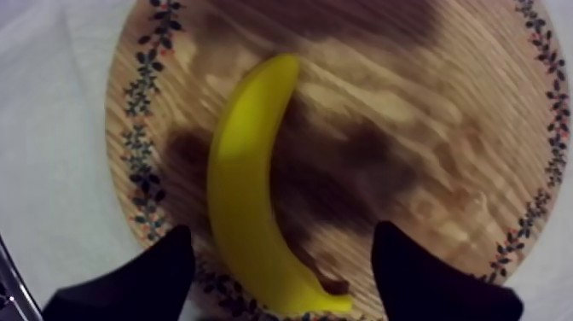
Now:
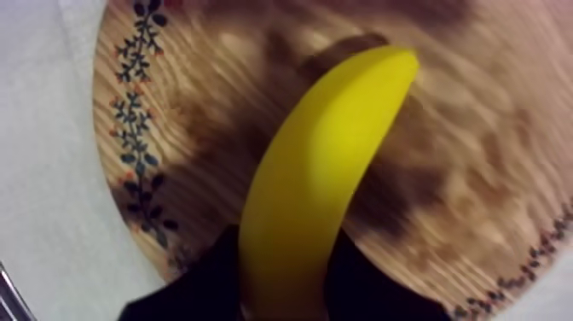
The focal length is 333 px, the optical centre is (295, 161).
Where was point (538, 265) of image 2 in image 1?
[508, 261]
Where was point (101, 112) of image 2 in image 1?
[113, 140]
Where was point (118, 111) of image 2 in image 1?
[126, 140]
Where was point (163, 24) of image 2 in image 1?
[160, 69]
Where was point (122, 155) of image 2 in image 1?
[130, 176]
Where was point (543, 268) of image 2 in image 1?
[513, 264]
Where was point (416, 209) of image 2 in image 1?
[378, 212]
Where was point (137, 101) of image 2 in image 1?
[142, 131]
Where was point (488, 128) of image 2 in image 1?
[439, 139]
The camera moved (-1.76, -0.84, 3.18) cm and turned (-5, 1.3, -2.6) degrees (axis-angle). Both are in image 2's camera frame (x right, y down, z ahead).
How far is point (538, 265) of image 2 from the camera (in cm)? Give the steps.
In image 1: (508, 261)
Lens distortion: too large to triangulate
Depth by eye ≈ 16.7 cm
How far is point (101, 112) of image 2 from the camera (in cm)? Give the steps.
In image 1: (113, 140)
Lens distortion: too large to triangulate
Depth by eye ≈ 13.1 cm
